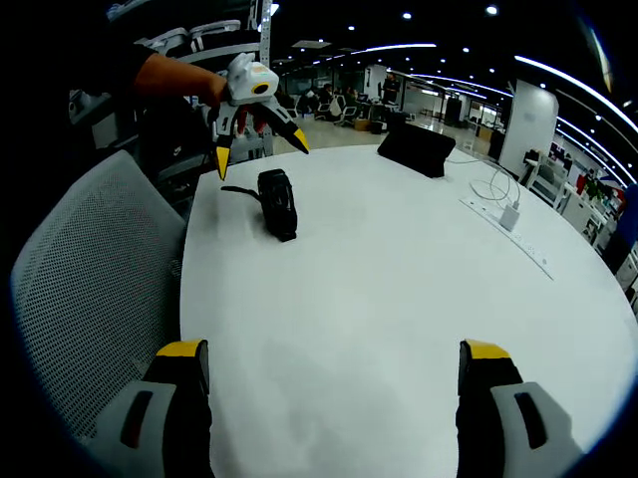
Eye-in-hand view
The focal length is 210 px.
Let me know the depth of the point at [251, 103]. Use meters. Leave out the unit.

0.27

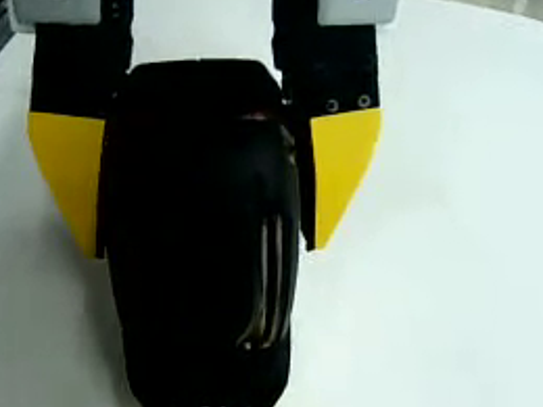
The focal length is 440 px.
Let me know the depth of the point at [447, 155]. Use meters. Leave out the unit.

0.23

